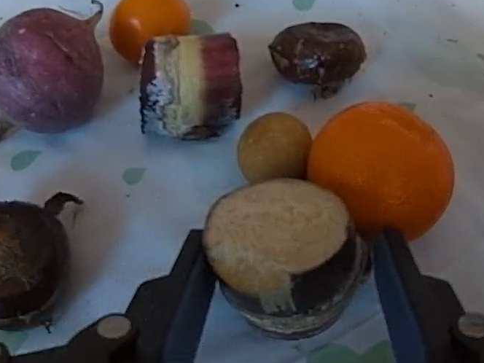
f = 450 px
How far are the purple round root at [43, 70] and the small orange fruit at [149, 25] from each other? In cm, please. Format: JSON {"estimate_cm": 5.7}
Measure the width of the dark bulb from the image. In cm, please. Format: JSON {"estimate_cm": 3.6}
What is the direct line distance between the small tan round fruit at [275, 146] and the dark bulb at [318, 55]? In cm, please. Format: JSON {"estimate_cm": 5.1}
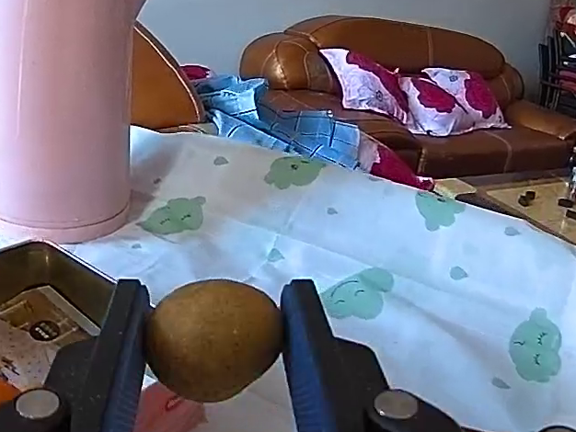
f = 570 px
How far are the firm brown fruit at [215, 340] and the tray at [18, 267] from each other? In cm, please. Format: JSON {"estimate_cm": 27.5}
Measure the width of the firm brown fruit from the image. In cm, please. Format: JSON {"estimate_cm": 2.7}
